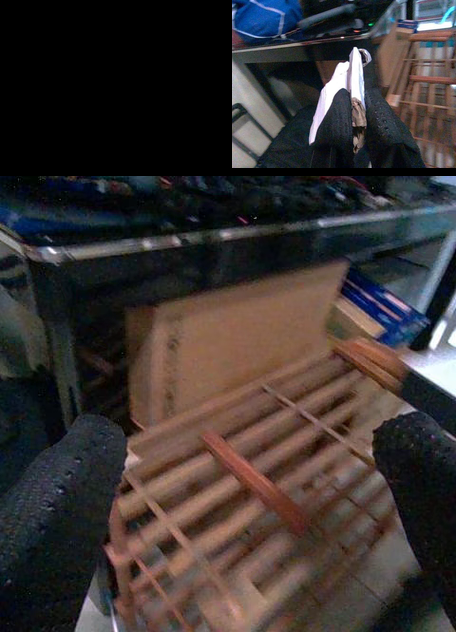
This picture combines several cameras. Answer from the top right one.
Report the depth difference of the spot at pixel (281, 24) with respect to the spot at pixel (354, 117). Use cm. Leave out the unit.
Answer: 47.6
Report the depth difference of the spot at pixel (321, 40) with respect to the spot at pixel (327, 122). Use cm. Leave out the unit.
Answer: 34.7
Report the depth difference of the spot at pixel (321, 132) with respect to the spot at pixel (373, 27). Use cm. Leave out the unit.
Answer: -31.4
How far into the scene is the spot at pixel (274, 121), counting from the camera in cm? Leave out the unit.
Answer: 96.9
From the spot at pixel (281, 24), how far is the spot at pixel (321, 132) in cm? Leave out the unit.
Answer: 59.5
